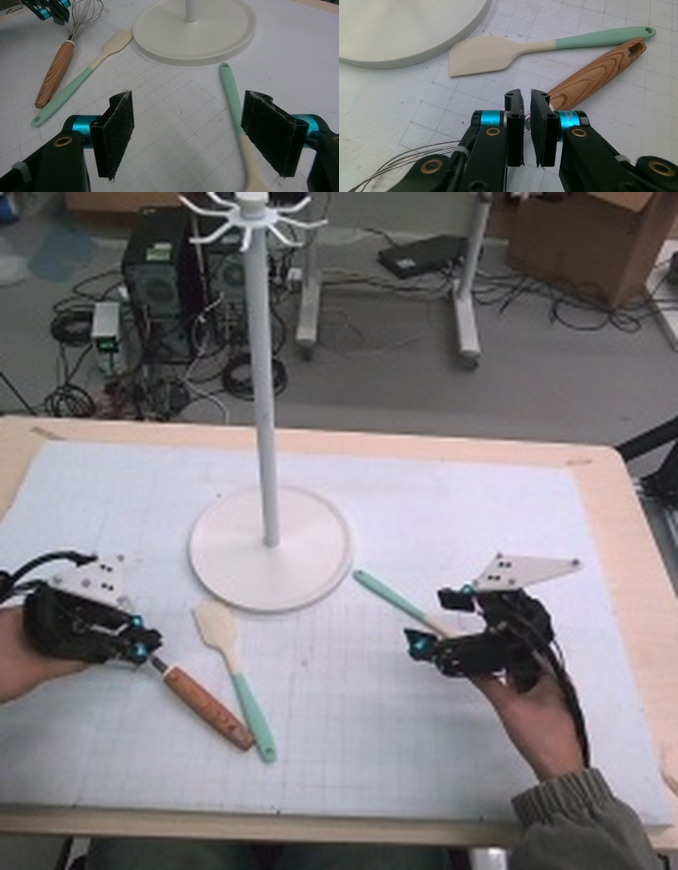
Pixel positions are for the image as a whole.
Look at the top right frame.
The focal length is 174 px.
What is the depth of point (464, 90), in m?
0.16
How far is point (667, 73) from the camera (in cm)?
16.5
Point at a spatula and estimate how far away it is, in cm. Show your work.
Location: (511, 50)
Opposite edges: (448, 59), (655, 30)
Span in the image = √((655 − 448)² + (59 − 30)²) = 209 px
Physical span ≈ 20.8 cm
Depth = focal length × physical span ÷ span in the image = 174 × 20.8 ÷ 209 = 17.3 cm
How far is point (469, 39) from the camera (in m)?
0.17
